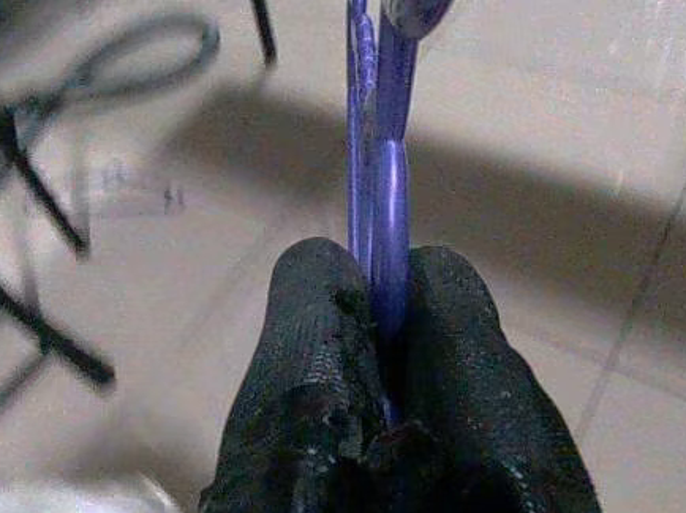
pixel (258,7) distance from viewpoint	45.8 in.
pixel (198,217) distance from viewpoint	40.1 in.
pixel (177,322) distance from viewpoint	35.5 in.
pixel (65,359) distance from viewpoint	35.5 in.
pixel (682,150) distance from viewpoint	37.9 in.
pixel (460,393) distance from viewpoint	2.6 in.
